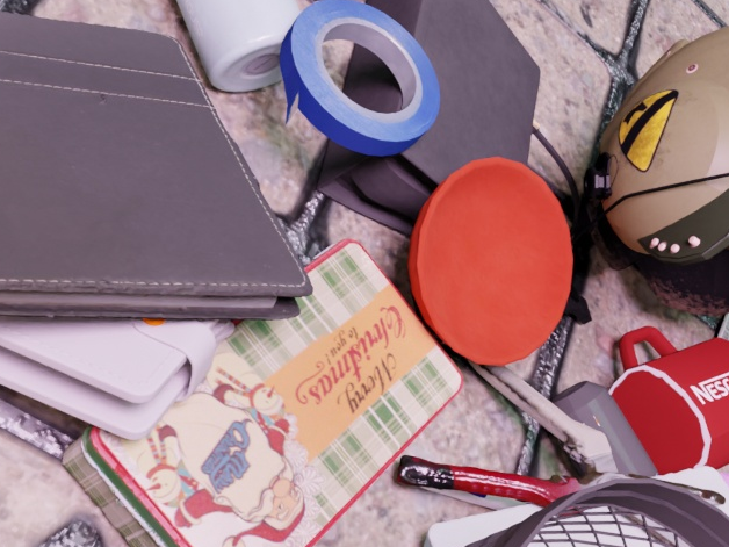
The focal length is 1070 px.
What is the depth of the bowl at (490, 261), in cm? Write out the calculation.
Opposite edges: (492, 156), (492, 365)
True size ≈ 12.5 cm
Size in pixels = 365 − 156 = 209 px
Distance from the camera = focal length × true size / size in pixels = 1070 × 12.5 / 209 = 64.0 cm
